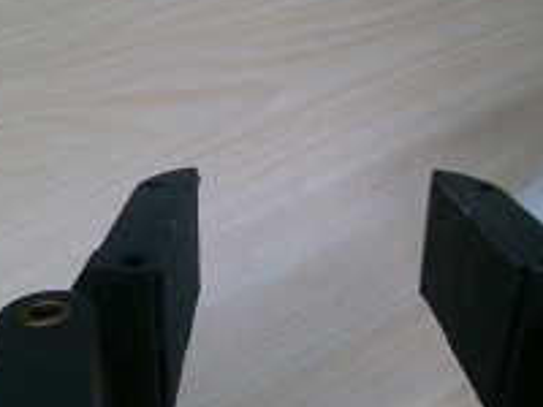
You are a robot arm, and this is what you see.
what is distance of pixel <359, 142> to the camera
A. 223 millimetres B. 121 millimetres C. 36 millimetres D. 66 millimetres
A
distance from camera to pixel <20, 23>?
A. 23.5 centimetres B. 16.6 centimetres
A
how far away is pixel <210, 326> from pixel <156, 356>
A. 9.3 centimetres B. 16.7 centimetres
A
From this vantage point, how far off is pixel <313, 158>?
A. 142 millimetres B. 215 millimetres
B
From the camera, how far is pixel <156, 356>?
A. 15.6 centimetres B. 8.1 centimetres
B
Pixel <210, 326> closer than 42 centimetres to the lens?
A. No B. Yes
B
